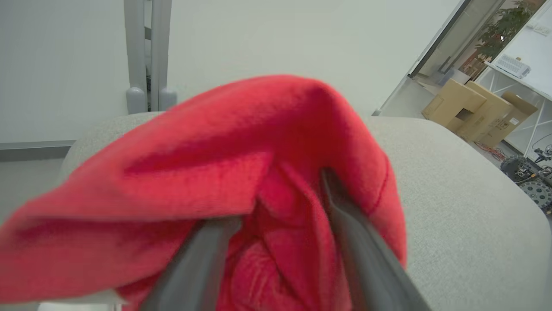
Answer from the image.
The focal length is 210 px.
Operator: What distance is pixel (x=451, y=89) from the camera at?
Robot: approx. 202.1 centimeters
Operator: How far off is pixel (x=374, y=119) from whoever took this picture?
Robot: approx. 57.4 centimeters
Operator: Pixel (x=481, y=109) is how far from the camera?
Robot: approx. 204.8 centimeters
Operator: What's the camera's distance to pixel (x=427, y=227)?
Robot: approx. 29.9 centimeters
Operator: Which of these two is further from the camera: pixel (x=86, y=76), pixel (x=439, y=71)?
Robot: pixel (x=439, y=71)
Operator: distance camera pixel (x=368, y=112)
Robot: approx. 107.4 centimeters
